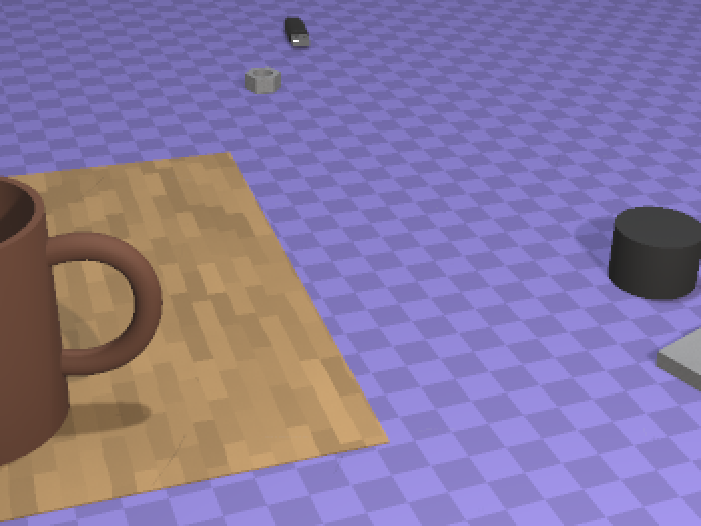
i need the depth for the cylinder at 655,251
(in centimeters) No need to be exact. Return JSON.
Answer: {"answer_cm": 50}
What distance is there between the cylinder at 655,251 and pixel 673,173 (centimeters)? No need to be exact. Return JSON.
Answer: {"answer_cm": 14}
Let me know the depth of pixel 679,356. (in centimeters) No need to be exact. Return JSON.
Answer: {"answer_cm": 46}
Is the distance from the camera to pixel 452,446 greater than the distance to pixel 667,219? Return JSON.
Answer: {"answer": false}
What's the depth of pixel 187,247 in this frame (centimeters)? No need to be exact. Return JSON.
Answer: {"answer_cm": 55}
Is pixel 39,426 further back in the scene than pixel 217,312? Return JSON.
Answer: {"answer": false}
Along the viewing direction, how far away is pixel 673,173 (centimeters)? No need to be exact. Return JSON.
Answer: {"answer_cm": 63}
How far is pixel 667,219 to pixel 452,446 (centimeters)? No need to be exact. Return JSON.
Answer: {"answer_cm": 17}
